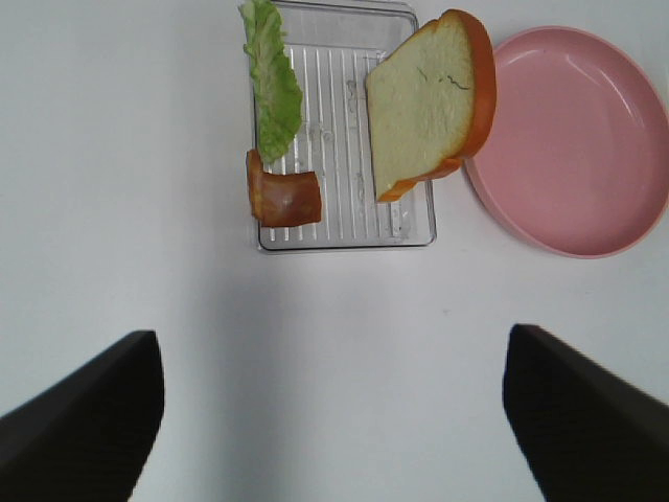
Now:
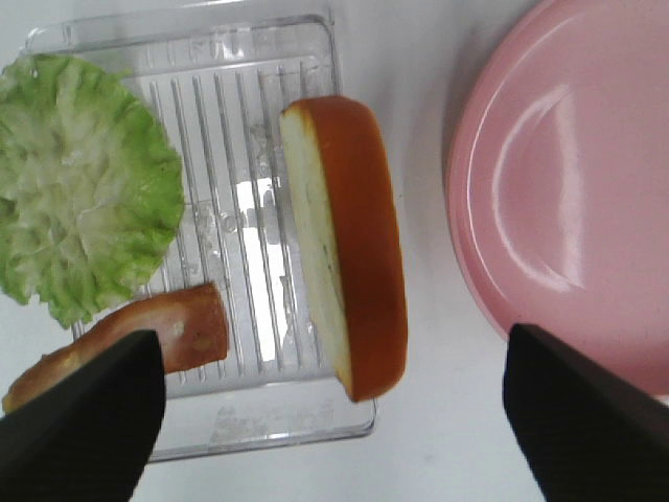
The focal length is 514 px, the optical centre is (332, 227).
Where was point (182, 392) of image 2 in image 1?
[285, 245]
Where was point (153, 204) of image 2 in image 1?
[284, 114]
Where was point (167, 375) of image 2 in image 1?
[277, 230]
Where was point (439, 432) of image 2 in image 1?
[453, 292]
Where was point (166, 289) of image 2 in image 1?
[283, 172]
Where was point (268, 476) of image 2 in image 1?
[339, 315]
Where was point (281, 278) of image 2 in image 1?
[357, 175]
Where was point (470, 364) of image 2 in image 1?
[472, 246]
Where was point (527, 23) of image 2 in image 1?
[502, 44]
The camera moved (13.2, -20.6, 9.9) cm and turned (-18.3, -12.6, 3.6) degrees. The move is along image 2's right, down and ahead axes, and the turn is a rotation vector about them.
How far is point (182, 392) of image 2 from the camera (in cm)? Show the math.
Match in image 1: (285, 245)
Lens distortion: small
Corrected for the turn = (285, 245) rotated by (18.3, 12.6, -3.6) degrees = (396, 75)
Shift in y = 75 - 392 = -317 px
Pixels from centre = 75 - 227 = -152 px
Depth = (focal length × move down - pixels from centre × move ahead) / shift = (514 × (-20.6) - (-152) × 9.9) / (-317) = (-10588.4 - (-1504.8)) / (-317) = -9083.6 / (-317) = 28.7 cm
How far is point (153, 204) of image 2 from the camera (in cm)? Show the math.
Match in image 1: (284, 114)
Lens distortion: small
Corrected for the turn = (284, 114) rotated by (18.3, 12.6, -3.6) degrees = (386, -79)
Shift in y = -79 - 204 = -283 px
Pixels from centre = -79 - 227 = -306 px
Depth = (focal length × move down - pixels from centre × move ahead) / shift = (514 × (-20.6) - (-306) × 9.9) / (-283) = (-10588.4 - (-3029.4)) / (-283) = -7559 / (-283) = 26.7 cm
